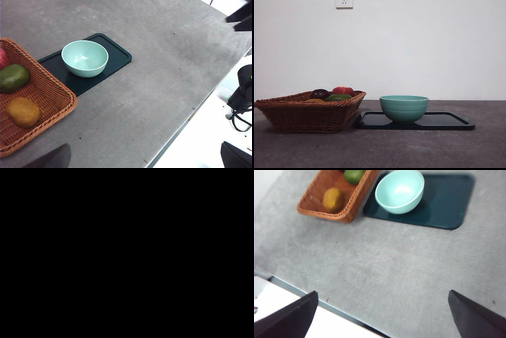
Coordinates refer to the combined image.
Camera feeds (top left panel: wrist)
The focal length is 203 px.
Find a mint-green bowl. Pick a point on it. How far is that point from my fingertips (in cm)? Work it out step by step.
Where the fingertips would meet: at (148, 148), depth ≈ 12.3 cm
Mint-green bowl: at (85, 57), depth ≈ 60.8 cm
Ahead = object depth − fingertip depth = 60.8 − 12.3 = 48.5 cm
Right of the fingertips ≈ -18.4 cm
Down from the fingertips ≈ -15.3 cm
Straight-line distance = √(ahead² + right² + down²) = √(48.5² + (-18.4)² + (-15.3)²) = 54.1 cm
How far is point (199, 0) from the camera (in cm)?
103.8
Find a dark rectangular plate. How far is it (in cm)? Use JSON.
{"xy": [114, 58], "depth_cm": 64.7}
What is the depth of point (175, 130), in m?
0.53
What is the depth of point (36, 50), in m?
0.60
